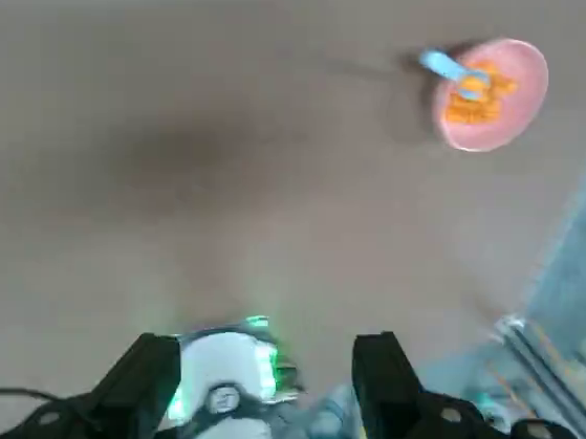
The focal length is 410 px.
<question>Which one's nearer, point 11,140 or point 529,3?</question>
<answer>point 11,140</answer>
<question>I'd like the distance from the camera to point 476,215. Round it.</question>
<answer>~68 cm</answer>
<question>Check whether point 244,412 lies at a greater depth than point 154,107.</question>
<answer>yes</answer>
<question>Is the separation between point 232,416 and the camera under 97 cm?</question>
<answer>yes</answer>
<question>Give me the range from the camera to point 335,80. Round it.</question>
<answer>~47 cm</answer>
